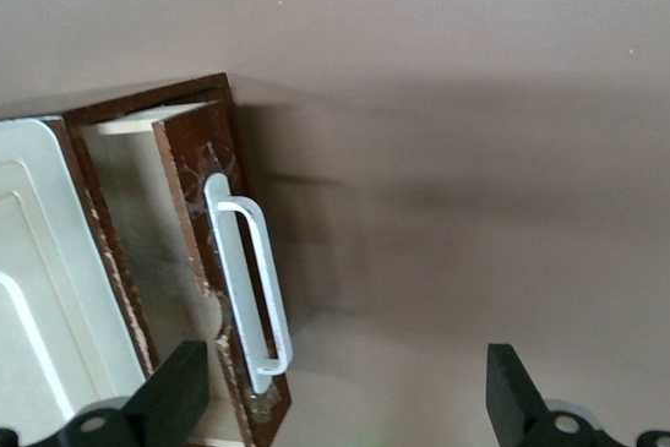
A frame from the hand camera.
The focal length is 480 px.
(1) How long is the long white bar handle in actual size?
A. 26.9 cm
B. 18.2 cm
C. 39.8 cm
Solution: B. 18.2 cm
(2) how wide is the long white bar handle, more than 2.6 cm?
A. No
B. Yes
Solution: B. Yes
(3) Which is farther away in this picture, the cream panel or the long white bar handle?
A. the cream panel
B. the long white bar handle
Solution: B. the long white bar handle
